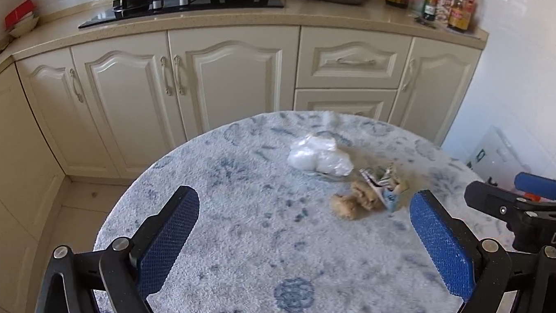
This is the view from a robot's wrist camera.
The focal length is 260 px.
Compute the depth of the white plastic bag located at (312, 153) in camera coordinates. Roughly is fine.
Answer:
approximately 31 cm
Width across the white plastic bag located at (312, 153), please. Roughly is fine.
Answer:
approximately 4 cm
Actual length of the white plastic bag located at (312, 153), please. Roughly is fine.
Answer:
approximately 7 cm
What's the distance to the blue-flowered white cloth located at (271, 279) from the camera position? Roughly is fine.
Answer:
approximately 22 cm
